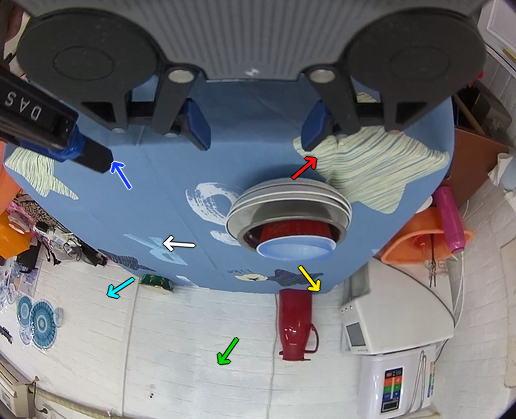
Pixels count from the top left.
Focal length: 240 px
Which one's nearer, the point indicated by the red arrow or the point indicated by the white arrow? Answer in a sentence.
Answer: Measured from the camera, the closer of the point indicated by the red arrow and the point indicated by the white arrow is the point indicated by the red arrow.
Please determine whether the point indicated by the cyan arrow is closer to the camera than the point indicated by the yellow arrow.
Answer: No.
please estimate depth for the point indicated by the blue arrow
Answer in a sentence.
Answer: The distance between the lens and the point indicated by the blue arrow is 31.3 cm.
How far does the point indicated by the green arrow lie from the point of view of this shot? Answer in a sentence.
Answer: Looking through the camera, the point indicated by the green arrow is about 86.1 cm away.
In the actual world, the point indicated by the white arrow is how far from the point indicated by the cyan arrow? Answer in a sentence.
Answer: The segment joining the point indicated by the white arrow and the point indicated by the cyan arrow has a length of 78.4 cm.
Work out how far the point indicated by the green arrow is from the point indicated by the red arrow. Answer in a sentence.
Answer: The distance separating the point indicated by the green arrow and the point indicated by the red arrow is roughly 94.8 cm.
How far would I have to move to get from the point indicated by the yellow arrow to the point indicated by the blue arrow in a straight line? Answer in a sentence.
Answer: Taking depth into account, the point indicated by the yellow arrow and the point indicated by the blue arrow are 83.0 cm apart.
